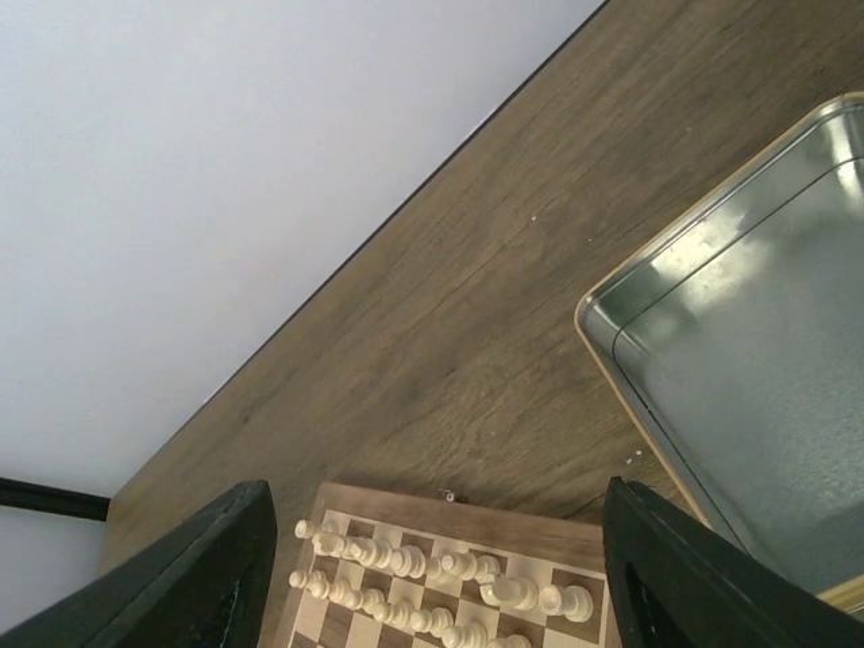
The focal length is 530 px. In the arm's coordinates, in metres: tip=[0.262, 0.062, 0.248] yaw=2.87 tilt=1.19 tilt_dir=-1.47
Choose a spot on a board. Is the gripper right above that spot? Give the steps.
Board: pixel (326, 624)
Where the gripper would land: (783, 620)
Offset right in the image ~ -0.294 m
Offset up in the image ~ 0.012 m
Image right, in the arm's axes = (cos(yaw), sin(yaw)) = (cos(2.87), sin(2.87)) = (-0.963, 0.268)
Image up, in the arm's axes = (-sin(yaw), cos(yaw)) = (-0.268, -0.963)
Move = offset right * image right + offset up * image up = -0.294 * (-0.963, 0.268) + 0.012 * (-0.268, -0.963) = (0.280, -0.090) m
New position = tip + move = (0.262, 0.062) + (0.280, -0.090) = (0.542, -0.028) m
Length of the move = sqrt(0.280**2 + (-0.090)**2) = 0.294 m
Lined up (within 0.02 m)? 0.294 >= 0.02, so no
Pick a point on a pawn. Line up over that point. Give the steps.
Pawn: pixel (571, 601)
Where the gripper would land: (783, 620)
Offset right in the image ~ -0.085 m
Offset up in the image ~ 0.012 m
Image right, in the arm's axes = (cos(yaw), sin(yaw)) = (cos(2.87), sin(2.87)) = (-0.963, 0.268)
Image up, in the arm's axes = (-sin(yaw), cos(yaw)) = (-0.268, -0.963)
Move = offset right * image right + offset up * image up = -0.085 * (-0.963, 0.268) + 0.012 * (-0.268, -0.963) = (0.079, -0.034) m
New position = tip + move = (0.262, 0.062) + (0.079, -0.034) = (0.341, 0.028) m
Length of the move = sqrt(0.079**2 + (-0.034)**2) = 0.086 m
Lined up before moving (within 0.02 m)? 0.086 >= 0.02, so no
